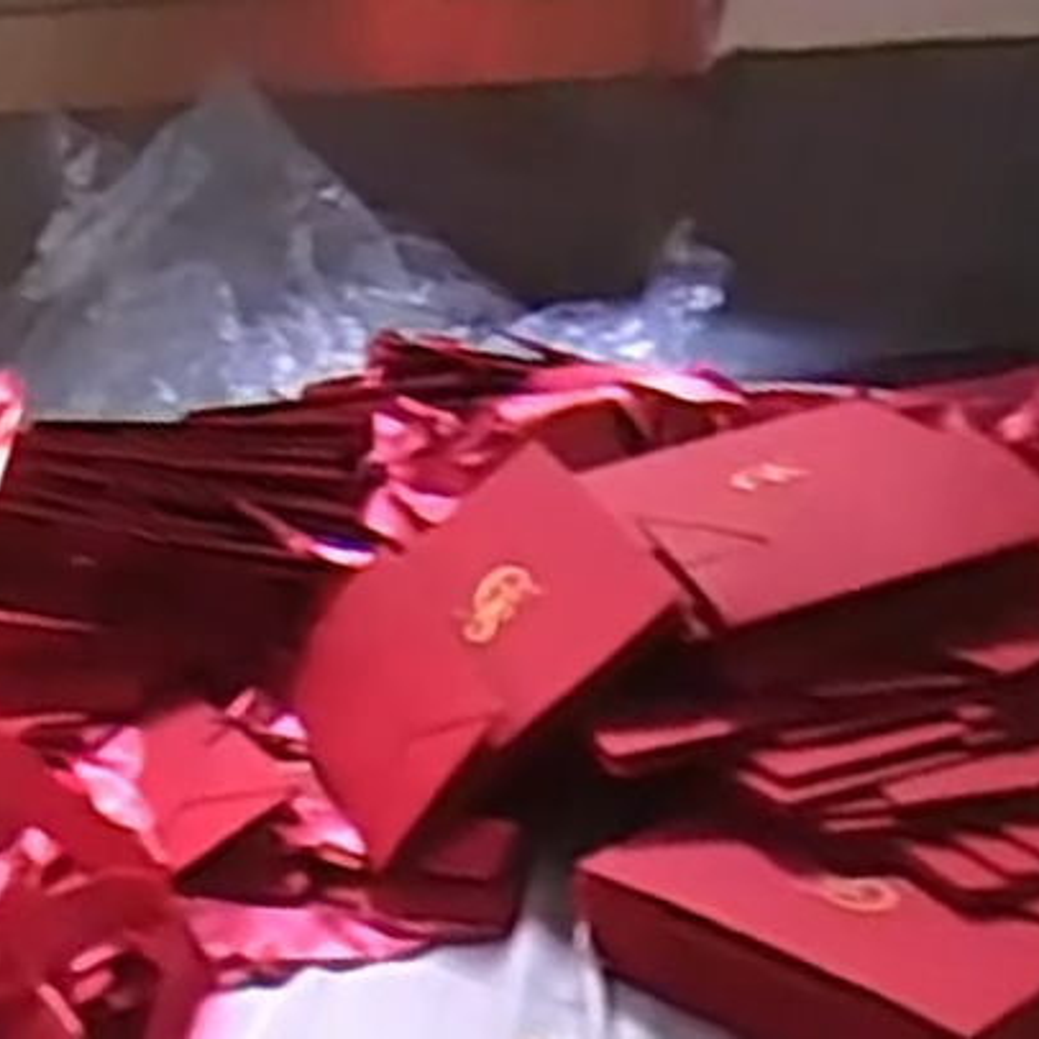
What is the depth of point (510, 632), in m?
0.715
